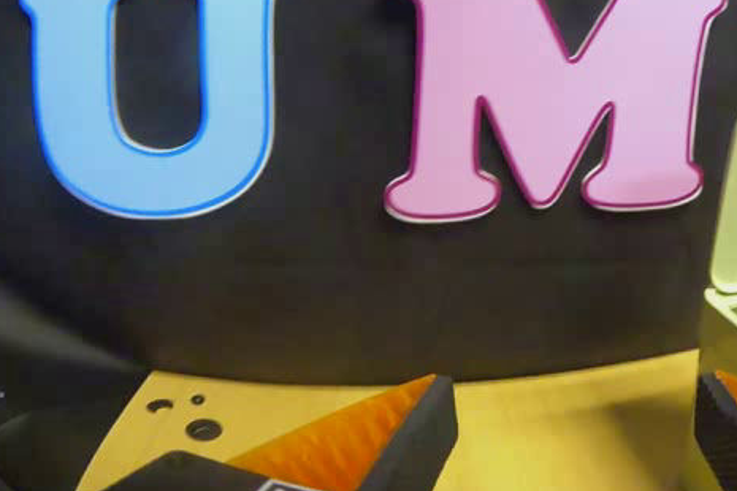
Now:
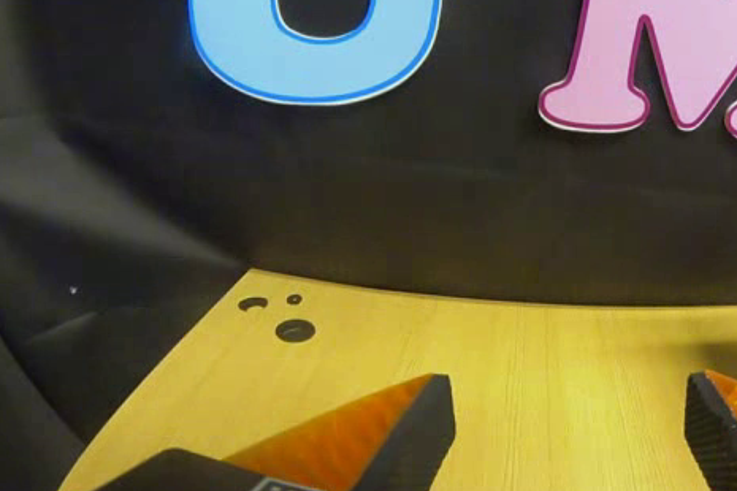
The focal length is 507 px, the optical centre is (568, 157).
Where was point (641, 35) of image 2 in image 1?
[480, 117]
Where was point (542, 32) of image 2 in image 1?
[382, 123]
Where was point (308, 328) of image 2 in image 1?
[215, 426]
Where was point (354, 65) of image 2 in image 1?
[197, 176]
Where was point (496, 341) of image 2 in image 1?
hidden
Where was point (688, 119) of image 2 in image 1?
[542, 197]
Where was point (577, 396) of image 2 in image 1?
[484, 478]
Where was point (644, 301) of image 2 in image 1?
[537, 372]
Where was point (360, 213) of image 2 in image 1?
[236, 316]
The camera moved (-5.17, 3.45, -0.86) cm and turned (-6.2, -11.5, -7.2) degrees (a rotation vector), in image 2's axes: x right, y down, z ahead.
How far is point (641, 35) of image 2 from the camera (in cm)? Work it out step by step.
In image 1: (480, 117)
Lens distortion: too large to triangulate
Estimated depth ≈ 49.2 cm
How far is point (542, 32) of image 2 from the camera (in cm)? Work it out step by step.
In image 1: (382, 123)
Lens distortion: too large to triangulate
Estimated depth ≈ 48.2 cm
